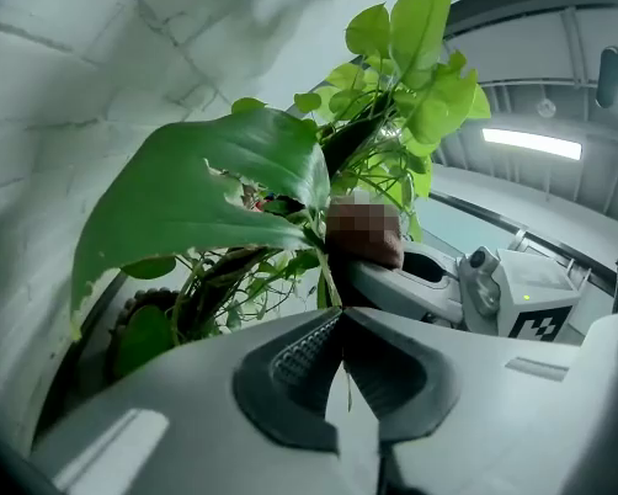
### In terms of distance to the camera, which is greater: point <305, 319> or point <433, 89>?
Ranking point <305, 319> and point <433, 89> by depth, the farther comes out as point <433, 89>.

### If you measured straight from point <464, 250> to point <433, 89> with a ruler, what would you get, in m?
Point <433, 89> lies at a distance from point <464, 250> of about 2.76 metres.

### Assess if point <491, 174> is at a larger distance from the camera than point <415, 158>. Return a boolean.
True

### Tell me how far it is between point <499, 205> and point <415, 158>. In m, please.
Point <415, 158> lies at a distance from point <499, 205> of about 2.84 metres.

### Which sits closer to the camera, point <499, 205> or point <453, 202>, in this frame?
Of the two, point <499, 205> and point <453, 202>, the one nearest the camera is point <499, 205>.

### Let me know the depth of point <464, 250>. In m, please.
The distance from the camera to point <464, 250> is 2.07 metres.

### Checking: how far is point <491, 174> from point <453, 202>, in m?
The direct distance between point <491, 174> and point <453, 202> works out to 0.88 metres.

